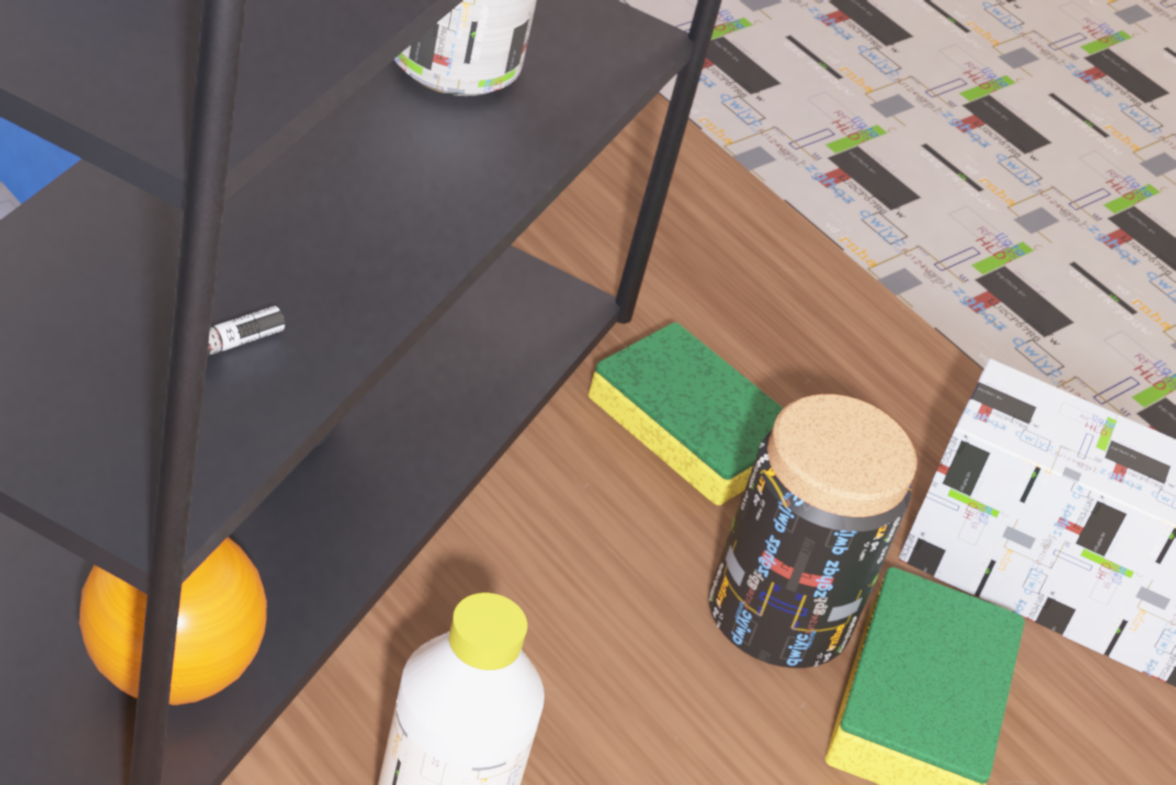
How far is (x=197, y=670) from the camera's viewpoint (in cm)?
94.2

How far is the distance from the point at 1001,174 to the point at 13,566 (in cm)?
207.4

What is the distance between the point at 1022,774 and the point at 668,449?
25.0 centimetres

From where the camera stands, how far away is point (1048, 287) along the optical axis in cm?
273.2

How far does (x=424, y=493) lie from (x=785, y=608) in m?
0.194

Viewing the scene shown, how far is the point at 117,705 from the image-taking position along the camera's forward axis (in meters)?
0.975

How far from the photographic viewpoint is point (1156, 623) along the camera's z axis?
3.638ft

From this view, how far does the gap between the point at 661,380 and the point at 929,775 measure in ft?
0.891

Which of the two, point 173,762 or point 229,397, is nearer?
point 229,397

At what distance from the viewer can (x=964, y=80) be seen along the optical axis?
9.972 feet

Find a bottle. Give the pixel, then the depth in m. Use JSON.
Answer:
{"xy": [467, 702], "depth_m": 0.886}

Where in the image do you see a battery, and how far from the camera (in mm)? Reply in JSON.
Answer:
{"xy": [245, 329], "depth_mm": 886}

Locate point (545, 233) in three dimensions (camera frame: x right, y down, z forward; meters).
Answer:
(-0.025, -0.094, 1.296)

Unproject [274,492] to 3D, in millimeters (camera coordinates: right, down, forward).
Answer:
(-156, 50, 1087)

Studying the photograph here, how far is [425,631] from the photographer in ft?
3.467

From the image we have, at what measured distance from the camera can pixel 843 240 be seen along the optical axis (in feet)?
8.918

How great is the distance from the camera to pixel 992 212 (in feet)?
9.265

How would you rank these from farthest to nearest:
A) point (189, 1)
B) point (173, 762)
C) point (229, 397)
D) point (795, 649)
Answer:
1. point (795, 649)
2. point (173, 762)
3. point (229, 397)
4. point (189, 1)

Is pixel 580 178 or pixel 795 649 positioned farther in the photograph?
pixel 580 178
